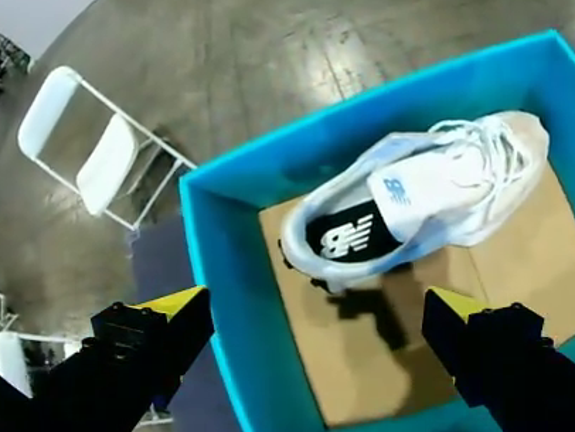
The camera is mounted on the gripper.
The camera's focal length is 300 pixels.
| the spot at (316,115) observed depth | 21.1cm |
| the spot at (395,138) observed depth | 20.2cm |
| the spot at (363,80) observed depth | 121.5cm |
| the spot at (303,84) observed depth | 132.3cm |
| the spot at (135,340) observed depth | 7.2cm |
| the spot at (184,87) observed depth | 163.6cm |
